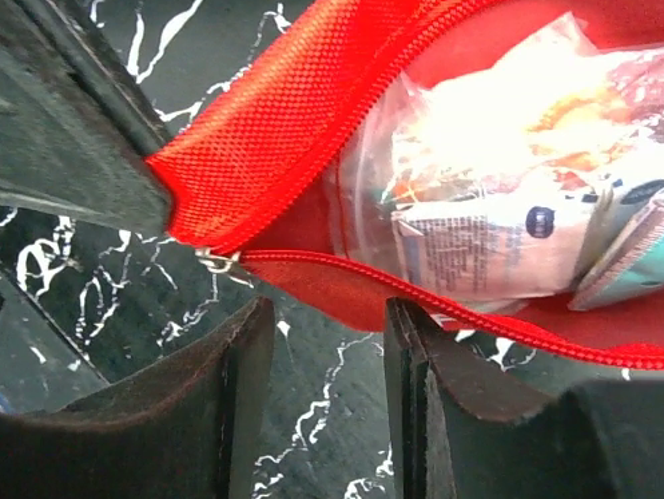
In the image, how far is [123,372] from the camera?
0.917ft

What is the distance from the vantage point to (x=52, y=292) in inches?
11.57

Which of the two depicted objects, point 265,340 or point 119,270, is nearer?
point 265,340

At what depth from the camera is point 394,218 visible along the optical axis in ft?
0.41

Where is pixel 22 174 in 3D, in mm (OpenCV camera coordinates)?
(-60, -14, 104)

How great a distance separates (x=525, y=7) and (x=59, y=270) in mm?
269

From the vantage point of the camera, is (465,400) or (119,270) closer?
(465,400)

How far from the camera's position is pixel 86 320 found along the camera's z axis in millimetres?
286

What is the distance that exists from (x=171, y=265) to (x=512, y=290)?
18.1 cm

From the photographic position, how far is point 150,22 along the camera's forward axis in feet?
0.83

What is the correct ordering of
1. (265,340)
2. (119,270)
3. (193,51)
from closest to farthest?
(265,340)
(193,51)
(119,270)

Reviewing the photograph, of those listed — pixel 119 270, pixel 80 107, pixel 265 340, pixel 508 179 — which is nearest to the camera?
pixel 80 107

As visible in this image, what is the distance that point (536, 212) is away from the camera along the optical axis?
0.369ft

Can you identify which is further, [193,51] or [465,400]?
[193,51]

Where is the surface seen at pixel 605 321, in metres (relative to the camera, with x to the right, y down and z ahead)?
(0.064, 0.017, 0.120)

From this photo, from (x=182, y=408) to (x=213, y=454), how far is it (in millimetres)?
14

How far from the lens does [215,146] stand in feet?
0.34

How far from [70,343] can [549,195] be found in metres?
0.28

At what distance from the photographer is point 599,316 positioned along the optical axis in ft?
0.40

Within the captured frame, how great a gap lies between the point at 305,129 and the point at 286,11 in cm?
14.4

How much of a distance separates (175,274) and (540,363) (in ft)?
0.56

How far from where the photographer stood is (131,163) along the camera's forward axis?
102 mm

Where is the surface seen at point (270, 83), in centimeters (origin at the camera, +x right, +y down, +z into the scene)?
(-1.2, -3.2, 10.1)
